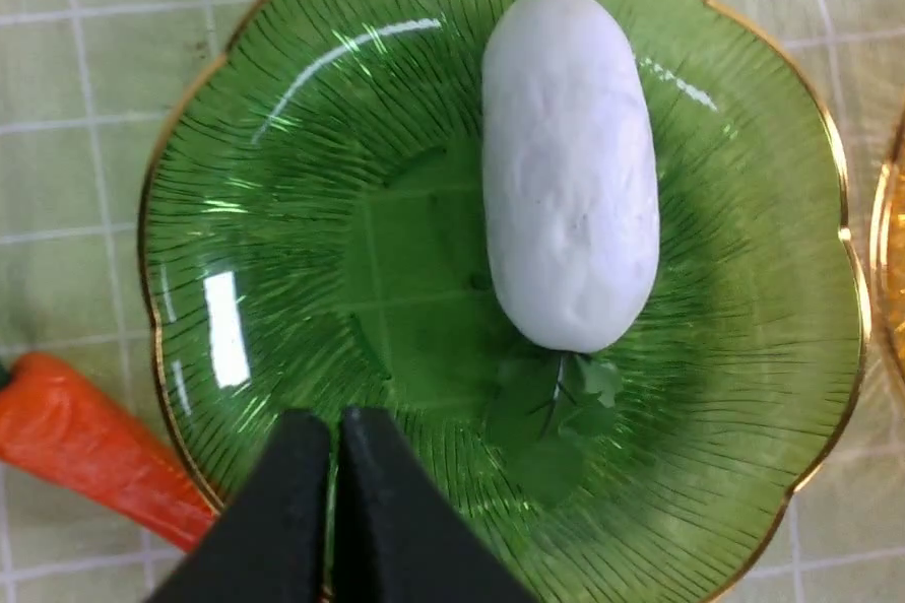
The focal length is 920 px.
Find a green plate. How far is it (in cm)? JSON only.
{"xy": [293, 207], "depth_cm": 33.2}
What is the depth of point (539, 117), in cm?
29.4
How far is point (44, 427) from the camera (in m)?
0.290
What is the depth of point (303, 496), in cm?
9.1
